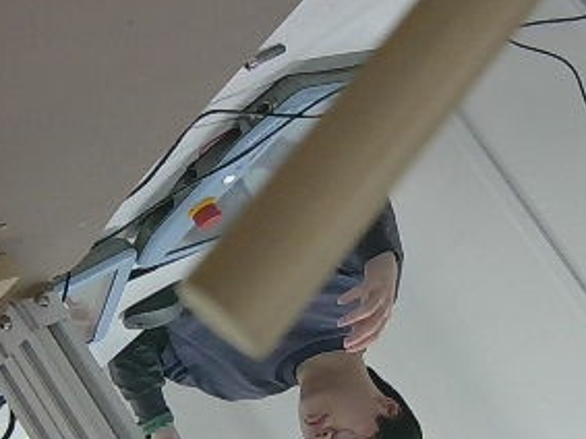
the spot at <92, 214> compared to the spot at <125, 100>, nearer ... The spot at <125, 100>
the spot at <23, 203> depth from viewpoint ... 0.471 metres
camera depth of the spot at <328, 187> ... 0.082 metres
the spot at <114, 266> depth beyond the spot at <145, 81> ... 0.549 metres
